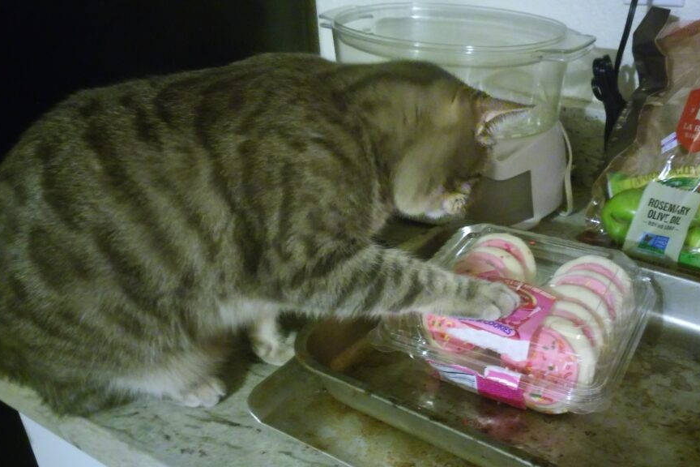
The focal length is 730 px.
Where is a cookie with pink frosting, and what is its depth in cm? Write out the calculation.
Location: (556, 364)
Edges: (536, 409), (574, 324)
Size in the image = sqrt((574 - 536)^2 + (409 - 324)^2) = 93 px
True size: about 6.7 cm
Distance from the camera = focal length * true size / size in the image = 730 * 6.7 / 93 = 52.6 cm
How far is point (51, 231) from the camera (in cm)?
51.3
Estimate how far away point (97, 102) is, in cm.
54.8
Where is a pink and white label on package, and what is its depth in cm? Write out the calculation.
Location: (497, 340)
Edges: (450, 380), (552, 296)
Size in the image = sqrt((552 - 450)^2 + (380 - 296)^2) = 132 px
True size: about 10.0 cm
Distance from the camera = focal length * true size / size in the image = 730 * 10.0 / 132 = 55.3 cm
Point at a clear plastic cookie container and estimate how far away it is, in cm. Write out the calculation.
Location: (544, 327)
Edges: (372, 334), (648, 314)
Size in the image = sqrt((648 - 372)^2 + (334 - 314)^2) = 277 px
True size: about 21.1 cm
Distance from the camera = focal length * true size / size in the image = 730 * 21.1 / 277 = 55.6 cm
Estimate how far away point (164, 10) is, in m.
0.701
